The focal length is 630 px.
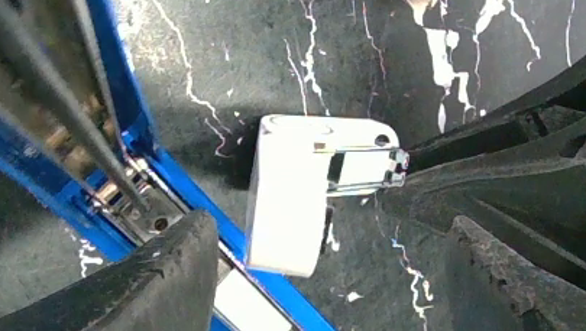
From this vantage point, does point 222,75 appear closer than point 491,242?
No

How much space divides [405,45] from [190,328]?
148mm

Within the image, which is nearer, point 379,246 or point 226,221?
point 226,221

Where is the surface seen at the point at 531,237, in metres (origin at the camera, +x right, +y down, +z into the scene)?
(0.078, 0.024, 0.200)

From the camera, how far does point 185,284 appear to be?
0.390ft

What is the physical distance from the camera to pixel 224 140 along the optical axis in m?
0.201

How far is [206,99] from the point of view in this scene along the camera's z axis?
0.631ft

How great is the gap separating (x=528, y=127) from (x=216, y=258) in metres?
0.122

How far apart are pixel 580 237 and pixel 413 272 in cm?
9.8

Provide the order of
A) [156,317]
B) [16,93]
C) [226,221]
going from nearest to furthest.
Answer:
[16,93] → [156,317] → [226,221]

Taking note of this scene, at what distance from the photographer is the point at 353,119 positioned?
22.6cm

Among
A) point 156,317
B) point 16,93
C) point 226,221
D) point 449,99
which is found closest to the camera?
point 16,93

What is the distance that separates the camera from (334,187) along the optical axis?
21.0 cm

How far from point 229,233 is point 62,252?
0.154 ft

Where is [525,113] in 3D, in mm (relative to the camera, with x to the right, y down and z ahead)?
(80, -18, 210)

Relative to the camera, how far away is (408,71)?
238mm

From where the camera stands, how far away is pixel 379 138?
0.227 metres

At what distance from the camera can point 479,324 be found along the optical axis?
0.108m

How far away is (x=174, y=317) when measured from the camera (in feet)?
0.366

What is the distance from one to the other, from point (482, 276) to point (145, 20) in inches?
4.57

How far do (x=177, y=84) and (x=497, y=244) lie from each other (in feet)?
0.352

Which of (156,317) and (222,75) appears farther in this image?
(222,75)

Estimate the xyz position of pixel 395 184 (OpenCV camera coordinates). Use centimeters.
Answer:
(3.7, 0.7, 22.3)
